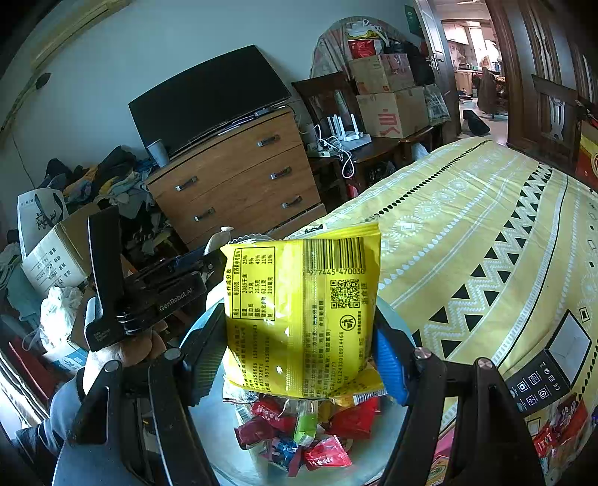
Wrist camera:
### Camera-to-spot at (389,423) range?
Approximately 8.9 inches.

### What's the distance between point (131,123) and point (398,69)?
Approximately 64.1 inches.

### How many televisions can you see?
There is one television.

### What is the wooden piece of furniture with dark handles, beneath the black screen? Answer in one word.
Dresser

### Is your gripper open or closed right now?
Partly open, around a yellow packet

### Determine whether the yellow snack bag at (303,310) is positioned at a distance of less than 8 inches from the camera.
Yes.

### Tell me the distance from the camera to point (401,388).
Approximately 2.5 inches.

